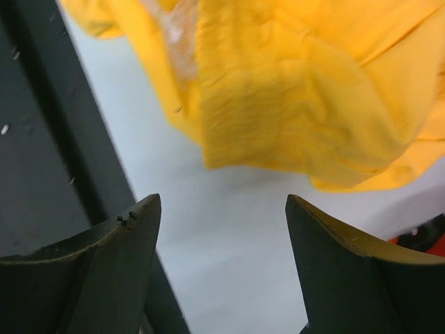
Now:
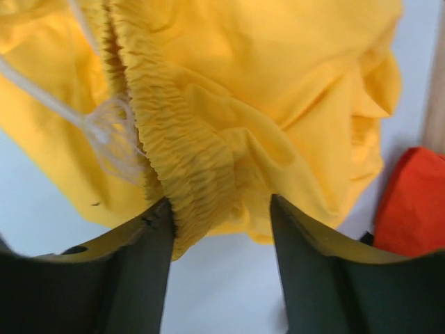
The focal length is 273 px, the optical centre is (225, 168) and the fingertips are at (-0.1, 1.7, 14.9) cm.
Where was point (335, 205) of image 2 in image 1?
[408, 135]
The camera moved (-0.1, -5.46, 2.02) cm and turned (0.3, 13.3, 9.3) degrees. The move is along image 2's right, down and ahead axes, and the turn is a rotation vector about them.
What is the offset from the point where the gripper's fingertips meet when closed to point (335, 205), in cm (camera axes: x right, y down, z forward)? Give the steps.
Match in image 1: (408, 135)
Lens distortion: small
Without the rotation = (408, 135) rotated by (-0.3, -13.3, -9.3) degrees = (321, 119)
Shift in y = 119 - 205 = -86 px
Pixels from centre = 119 - 168 = -49 px
Depth = (focal length × move down - pixels from centre × move ahead) / shift = (273 × (-5.46) - (-49) × 2.02) / (-86) = (-1490.58 - (-98.98)) / (-86) = -1391.6 / (-86) = 16.2 cm
Right of the camera = (x - centre x) × depth / focal length = (335 - 225) × 16.2 / 273 = 6.5 cm
Down from the camera = (y - centre y) × depth / focal length = (205 - 168) × 16.2 / 273 = 2.2 cm
From the fingertips = (right, down, depth) - fingertips = (6.5, 2.2, 16.2) - (-0.1, 1.7, 14.9) = (6.6, 0.5, 1.3) cm
Between the fingers? no
